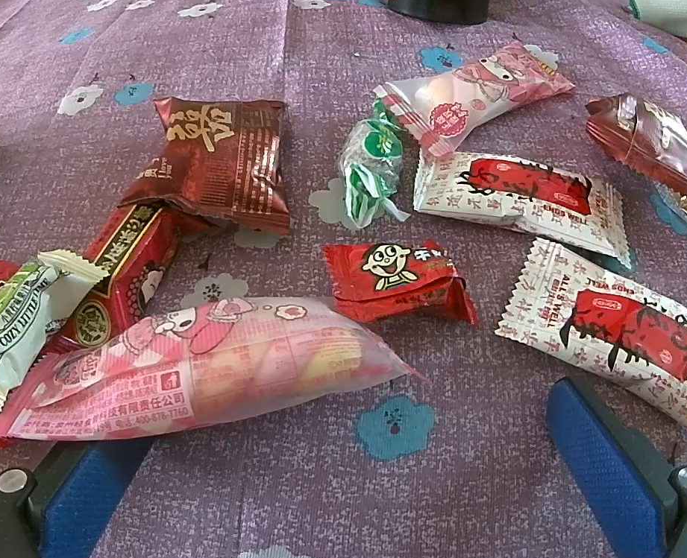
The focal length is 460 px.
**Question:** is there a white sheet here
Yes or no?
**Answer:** no

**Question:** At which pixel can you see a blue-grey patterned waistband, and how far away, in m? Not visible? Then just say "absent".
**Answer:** absent

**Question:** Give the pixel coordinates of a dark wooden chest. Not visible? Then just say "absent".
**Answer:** absent

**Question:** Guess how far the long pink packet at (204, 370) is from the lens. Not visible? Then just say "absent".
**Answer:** The long pink packet at (204, 370) sits about 0.086 metres away.

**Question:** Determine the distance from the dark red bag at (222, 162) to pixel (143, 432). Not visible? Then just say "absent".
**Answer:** Close to 0.085 metres.

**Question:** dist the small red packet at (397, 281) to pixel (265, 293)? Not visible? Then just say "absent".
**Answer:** The distance is about 0.039 metres.

